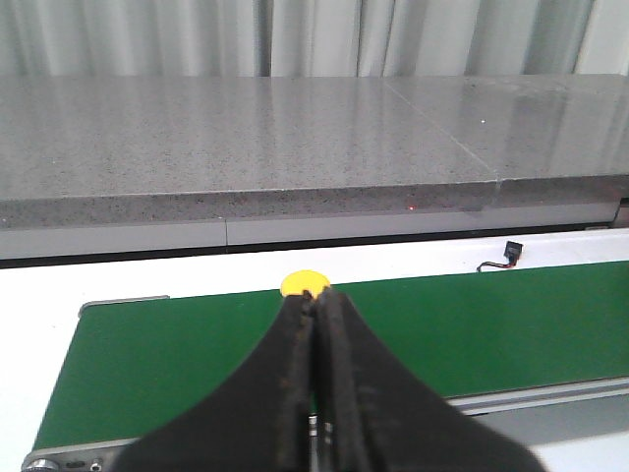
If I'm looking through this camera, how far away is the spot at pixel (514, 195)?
Somewhere near 67.6 centimetres.

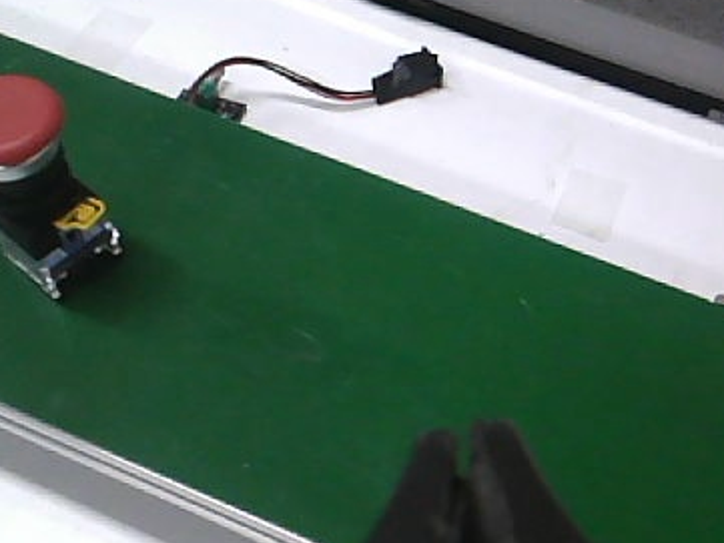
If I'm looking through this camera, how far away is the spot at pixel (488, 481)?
Somewhere near 9.6 centimetres.

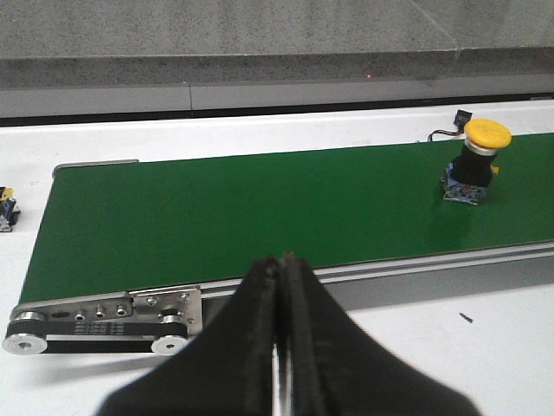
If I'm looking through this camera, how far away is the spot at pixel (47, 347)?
Somewhere near 30.3 centimetres.

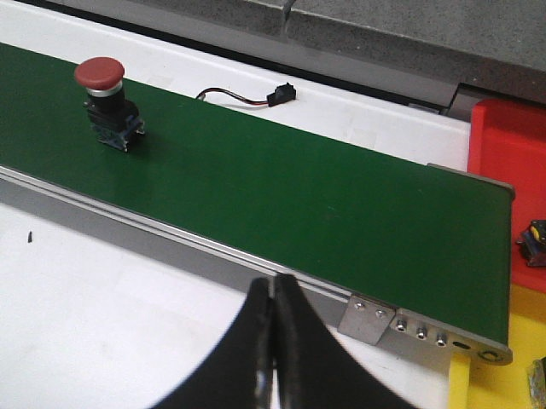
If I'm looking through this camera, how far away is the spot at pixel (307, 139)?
Somewhere near 40.3 centimetres.

